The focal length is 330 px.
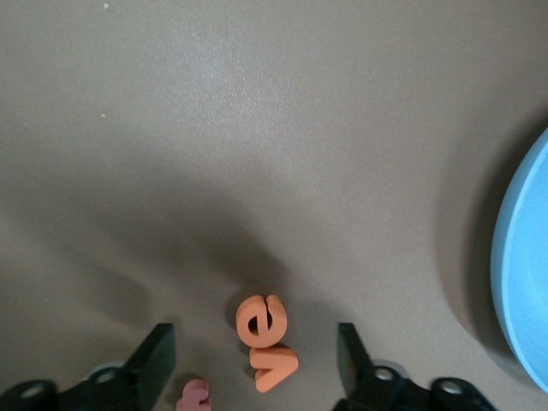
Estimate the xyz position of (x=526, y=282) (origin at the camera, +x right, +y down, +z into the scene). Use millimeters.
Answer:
(141, 41, 185)

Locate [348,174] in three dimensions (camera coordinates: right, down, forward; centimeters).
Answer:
(3.6, -1.8, 16.7)

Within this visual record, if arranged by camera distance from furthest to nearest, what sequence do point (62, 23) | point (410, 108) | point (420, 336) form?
point (420, 336)
point (410, 108)
point (62, 23)

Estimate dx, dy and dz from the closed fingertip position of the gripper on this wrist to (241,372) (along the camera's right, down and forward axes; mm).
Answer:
(-8, 24, 10)

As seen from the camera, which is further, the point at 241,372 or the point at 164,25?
the point at 241,372

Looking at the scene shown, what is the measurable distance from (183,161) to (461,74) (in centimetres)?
14.6

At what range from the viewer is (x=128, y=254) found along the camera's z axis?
6.11 inches

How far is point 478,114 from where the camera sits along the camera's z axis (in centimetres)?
17.3

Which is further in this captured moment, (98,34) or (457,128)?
(457,128)

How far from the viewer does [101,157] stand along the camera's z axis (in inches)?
5.78

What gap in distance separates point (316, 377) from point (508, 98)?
0.598 ft

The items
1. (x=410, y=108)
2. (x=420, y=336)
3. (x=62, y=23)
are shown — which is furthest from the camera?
(x=420, y=336)

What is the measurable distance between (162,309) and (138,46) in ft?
0.398

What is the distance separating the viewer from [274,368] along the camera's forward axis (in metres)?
0.170

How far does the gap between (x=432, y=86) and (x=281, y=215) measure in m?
0.101

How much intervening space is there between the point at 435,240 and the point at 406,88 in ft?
0.268

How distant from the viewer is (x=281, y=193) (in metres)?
0.163

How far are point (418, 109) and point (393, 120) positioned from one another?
0.015 m

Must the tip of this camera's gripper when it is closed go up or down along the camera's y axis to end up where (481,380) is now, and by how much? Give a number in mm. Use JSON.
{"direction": "down", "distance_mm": 43}

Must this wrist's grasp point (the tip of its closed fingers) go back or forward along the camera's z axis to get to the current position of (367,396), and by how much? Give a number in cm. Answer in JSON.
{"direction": "back", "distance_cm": 6.9}

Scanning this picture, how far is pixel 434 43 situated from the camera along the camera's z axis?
16.3 centimetres

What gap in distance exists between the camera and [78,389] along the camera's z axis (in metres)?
0.109

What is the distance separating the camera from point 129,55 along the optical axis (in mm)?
143

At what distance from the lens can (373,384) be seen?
0.340 feet

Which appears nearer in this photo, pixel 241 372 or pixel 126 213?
pixel 126 213

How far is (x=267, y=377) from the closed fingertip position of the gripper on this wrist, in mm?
26

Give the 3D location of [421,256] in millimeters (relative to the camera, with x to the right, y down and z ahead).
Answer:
(79, 26, 181)
